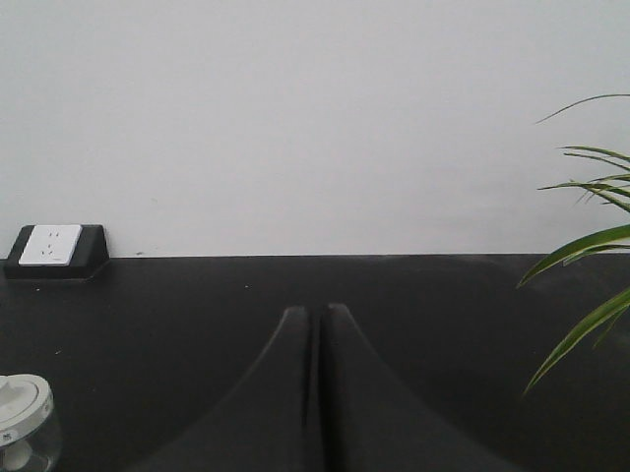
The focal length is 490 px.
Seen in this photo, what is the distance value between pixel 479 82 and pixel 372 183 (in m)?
0.249

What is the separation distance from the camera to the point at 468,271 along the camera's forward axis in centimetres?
85.2

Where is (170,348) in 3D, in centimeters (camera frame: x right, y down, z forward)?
(-19.1, 17.1, 64.1)

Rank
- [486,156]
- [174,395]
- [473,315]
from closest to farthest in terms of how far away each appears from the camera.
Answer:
[174,395]
[473,315]
[486,156]

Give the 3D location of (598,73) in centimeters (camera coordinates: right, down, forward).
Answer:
(48.1, -25.0, 83.0)

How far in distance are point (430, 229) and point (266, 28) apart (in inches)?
18.38

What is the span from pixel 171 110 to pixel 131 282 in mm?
303

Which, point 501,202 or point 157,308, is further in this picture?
point 501,202

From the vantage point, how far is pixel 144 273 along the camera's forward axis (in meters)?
0.859

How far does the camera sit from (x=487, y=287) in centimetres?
79.8

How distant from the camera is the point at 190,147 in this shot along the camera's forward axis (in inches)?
33.89

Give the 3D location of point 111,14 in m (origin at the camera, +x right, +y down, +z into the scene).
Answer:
(-0.325, -0.329, 0.778)

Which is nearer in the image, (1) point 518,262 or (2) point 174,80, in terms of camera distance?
(2) point 174,80

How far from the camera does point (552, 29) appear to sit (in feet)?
2.612

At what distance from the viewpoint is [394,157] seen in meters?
0.872

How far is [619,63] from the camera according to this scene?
2.705ft

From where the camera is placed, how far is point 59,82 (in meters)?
0.821

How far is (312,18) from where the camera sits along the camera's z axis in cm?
78.1

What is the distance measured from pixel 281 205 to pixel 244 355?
341 mm

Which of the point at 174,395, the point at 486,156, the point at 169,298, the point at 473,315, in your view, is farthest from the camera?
the point at 486,156

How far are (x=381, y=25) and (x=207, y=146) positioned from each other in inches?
14.10

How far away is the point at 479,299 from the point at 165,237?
0.571 metres

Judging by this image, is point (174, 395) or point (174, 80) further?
point (174, 80)
